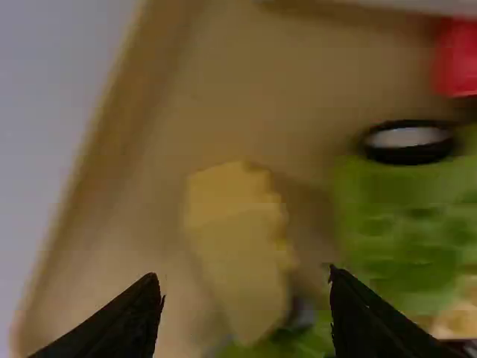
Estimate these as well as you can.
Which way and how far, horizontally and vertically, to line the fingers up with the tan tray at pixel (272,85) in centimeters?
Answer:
0.8cm right and 6.0cm up should do it.
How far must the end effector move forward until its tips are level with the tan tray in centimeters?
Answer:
About 2.4cm along the axis.
